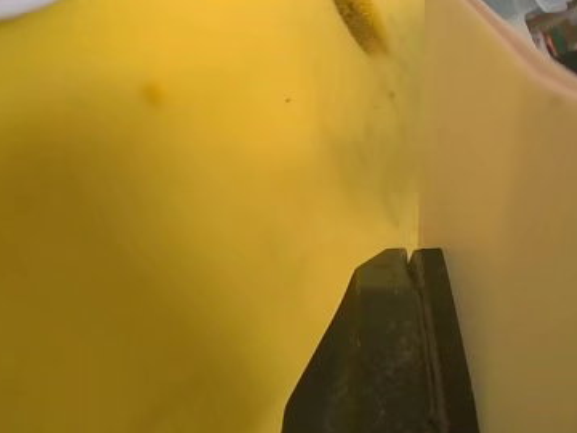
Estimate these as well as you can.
I want the one farther from the camera, the point at x=270, y=28 or the point at x=172, y=191. Answer in a sentence.

Depth comparison of the point at x=270, y=28 and the point at x=172, y=191: the farther is the point at x=270, y=28.

Tell me the distance between the camera and the point at x=399, y=196. Answer in a sentence.

Relative to the camera, the point at x=399, y=196 sits at a depth of 227 mm.

What is the distance between the camera and the point at x=377, y=337? Tell me briefly.

The point at x=377, y=337 sits 67 mm from the camera.

Give me the range from the camera to the point at x=71, y=278. Answer in a sentence.

The camera sees the point at x=71, y=278 at a depth of 118 mm.

